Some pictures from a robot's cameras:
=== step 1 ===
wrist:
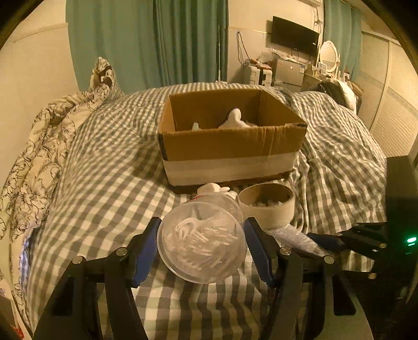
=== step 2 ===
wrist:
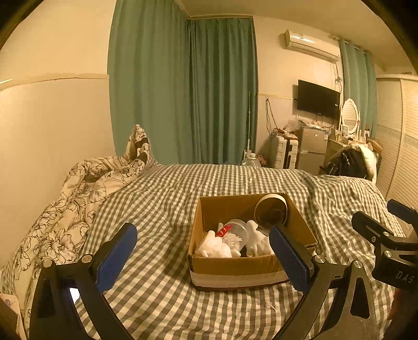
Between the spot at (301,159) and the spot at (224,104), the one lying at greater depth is the spot at (224,104).
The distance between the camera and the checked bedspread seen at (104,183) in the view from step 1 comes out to 0.182 m.
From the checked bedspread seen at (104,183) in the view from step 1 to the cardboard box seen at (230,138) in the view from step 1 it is 0.172 m.
